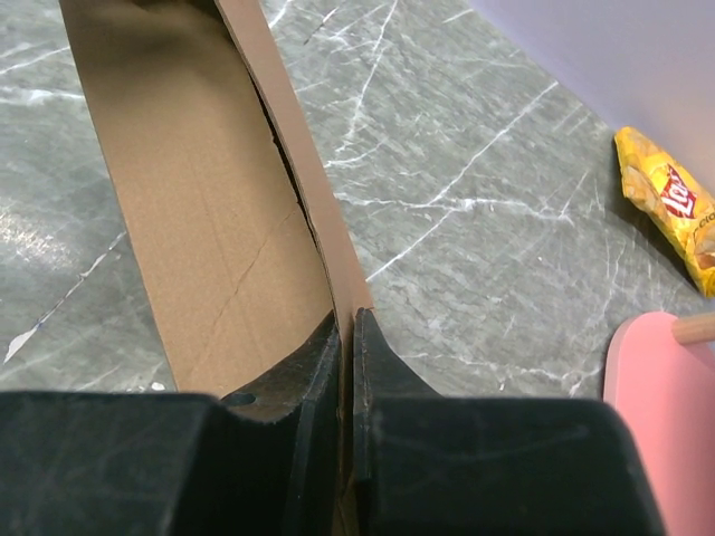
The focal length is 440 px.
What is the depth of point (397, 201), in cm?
42.6
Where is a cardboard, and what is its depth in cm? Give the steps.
Location: (244, 270)
Endpoints: (120, 204), (313, 144)
Size in the image = √((313 − 120)² + (204 − 144)²) = 202 px
Physical size ≈ 7.3 cm
Distance = focal length × physical size / size in the image = 440 × 7.3 / 202 = 15.9 cm
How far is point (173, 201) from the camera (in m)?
0.161
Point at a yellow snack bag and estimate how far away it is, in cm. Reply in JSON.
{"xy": [659, 184], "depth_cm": 55.5}
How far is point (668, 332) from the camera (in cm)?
48.2
